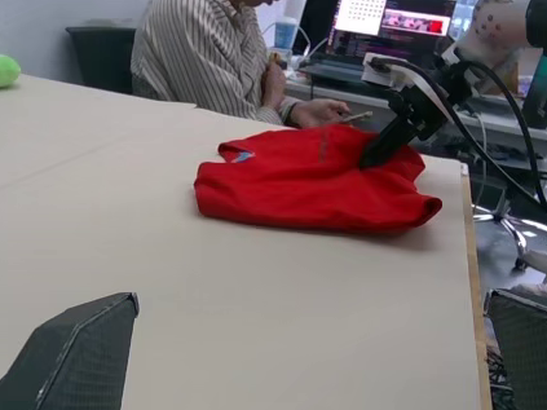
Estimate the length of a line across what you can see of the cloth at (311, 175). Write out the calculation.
True size ≈ 20.2 cm
Opposite edges: (199, 168), (415, 183)
Size in the image = √((415 - 199)² + (183 - 168)²) = 217 px
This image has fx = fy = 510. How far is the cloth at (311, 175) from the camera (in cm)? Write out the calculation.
Depth = focal length · true size / size in the image = 510 · 20.2 / 217 = 47.5 cm
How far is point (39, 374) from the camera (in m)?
0.07
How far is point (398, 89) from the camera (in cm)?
51.0
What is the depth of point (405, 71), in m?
0.50
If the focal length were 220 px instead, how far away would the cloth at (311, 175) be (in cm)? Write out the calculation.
Depth = focal length · true size / size in the image = 220 · 20.2 / 217 = 20.5 cm
